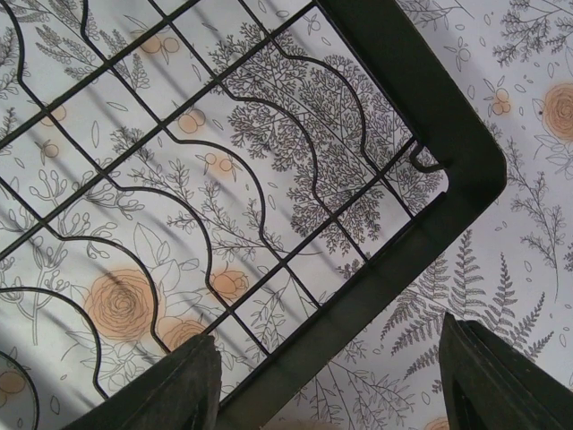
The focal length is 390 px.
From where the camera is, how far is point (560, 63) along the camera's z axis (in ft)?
0.804

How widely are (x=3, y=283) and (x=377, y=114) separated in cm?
22.3

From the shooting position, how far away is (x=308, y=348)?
8.59 inches

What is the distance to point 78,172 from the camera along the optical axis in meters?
0.212

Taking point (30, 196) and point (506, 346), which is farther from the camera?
point (30, 196)

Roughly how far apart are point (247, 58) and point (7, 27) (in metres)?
0.120

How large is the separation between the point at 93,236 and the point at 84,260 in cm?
1.4

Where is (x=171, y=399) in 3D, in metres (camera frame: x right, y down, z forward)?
(-0.020, 0.032, 0.068)

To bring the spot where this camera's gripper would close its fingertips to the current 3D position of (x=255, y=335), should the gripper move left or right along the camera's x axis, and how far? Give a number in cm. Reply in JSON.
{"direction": "left", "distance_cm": 2.8}

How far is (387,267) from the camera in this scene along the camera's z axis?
227mm

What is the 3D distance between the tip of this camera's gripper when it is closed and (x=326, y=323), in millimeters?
132

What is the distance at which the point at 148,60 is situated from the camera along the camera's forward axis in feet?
0.708

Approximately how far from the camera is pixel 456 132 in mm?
218

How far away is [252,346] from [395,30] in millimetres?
197

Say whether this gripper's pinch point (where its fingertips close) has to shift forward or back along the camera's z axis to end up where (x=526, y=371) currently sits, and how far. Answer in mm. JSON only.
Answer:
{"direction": "back", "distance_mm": 34}

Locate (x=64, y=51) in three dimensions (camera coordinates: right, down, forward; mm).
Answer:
(-115, -85, 211)

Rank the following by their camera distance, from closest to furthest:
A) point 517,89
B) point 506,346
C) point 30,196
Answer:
1. point 506,346
2. point 30,196
3. point 517,89

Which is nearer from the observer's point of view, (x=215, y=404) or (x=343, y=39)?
(x=215, y=404)

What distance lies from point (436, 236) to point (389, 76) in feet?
0.329

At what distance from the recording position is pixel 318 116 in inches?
8.91

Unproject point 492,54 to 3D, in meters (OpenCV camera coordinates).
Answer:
(0.135, -0.105, 0.239)

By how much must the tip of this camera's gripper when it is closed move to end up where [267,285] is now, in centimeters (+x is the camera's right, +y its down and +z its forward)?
(-2.1, 0.6, 12.9)

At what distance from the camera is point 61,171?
0.693 feet

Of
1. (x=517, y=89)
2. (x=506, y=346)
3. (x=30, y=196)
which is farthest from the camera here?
(x=517, y=89)

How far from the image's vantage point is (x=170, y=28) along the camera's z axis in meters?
0.217

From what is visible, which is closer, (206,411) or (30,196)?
(206,411)

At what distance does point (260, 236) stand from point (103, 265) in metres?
0.085
